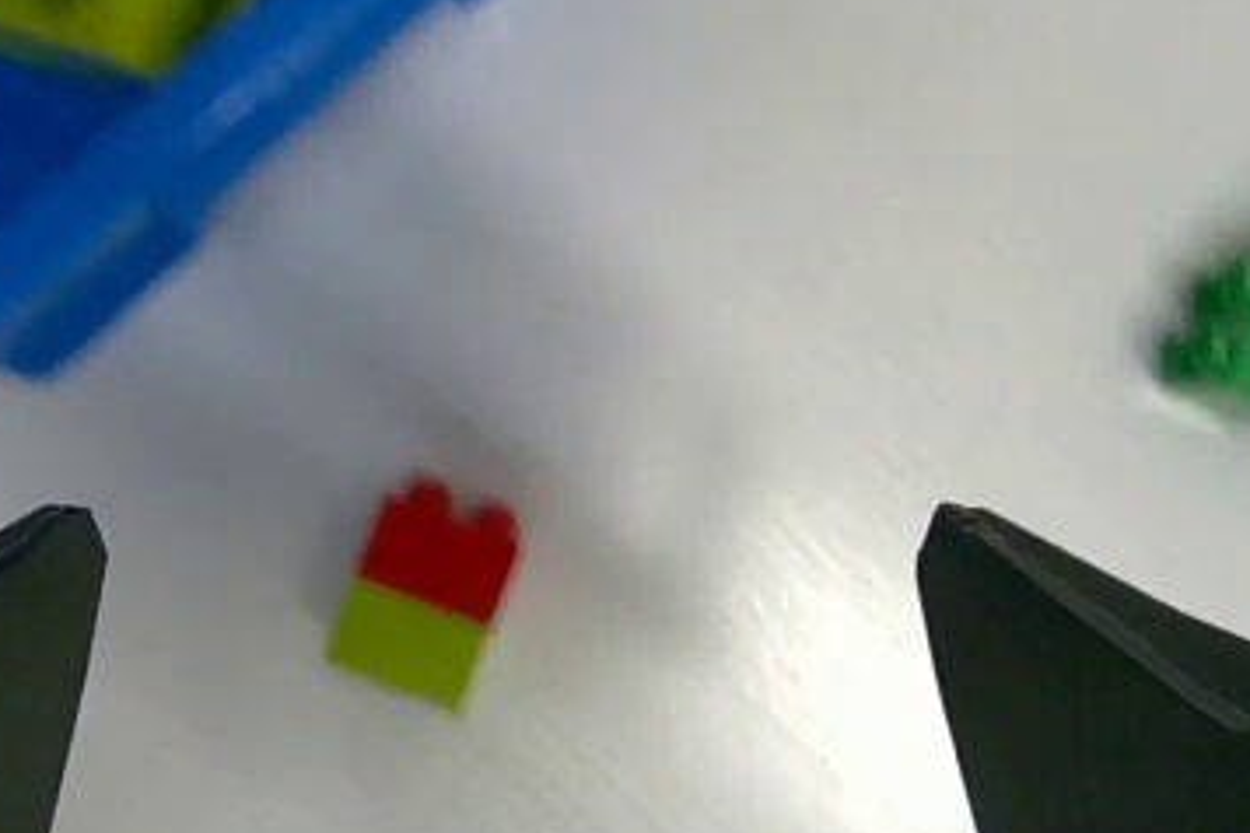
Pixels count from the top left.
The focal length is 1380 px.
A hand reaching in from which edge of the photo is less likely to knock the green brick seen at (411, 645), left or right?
right
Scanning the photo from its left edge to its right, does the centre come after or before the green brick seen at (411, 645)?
after
